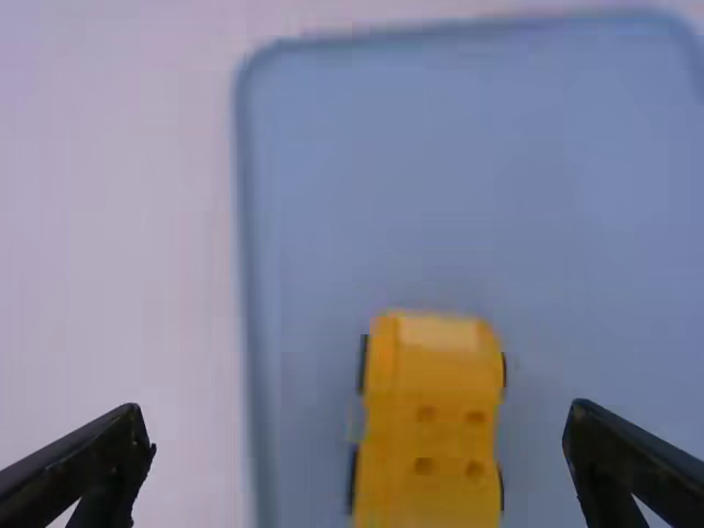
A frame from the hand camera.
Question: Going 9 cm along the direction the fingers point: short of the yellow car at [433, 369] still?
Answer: No

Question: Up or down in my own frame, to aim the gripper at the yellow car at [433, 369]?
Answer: Down

